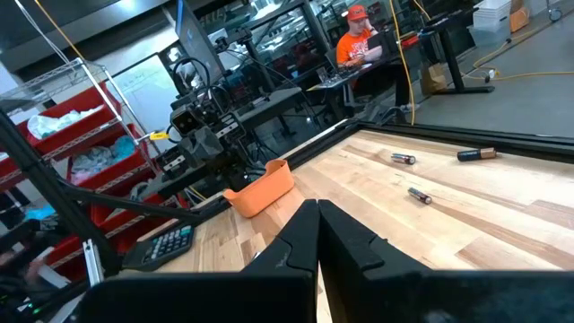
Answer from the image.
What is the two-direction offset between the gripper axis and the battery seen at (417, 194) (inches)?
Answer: 7 inches right / 5 inches down
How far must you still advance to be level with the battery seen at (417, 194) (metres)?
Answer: 0.28 metres
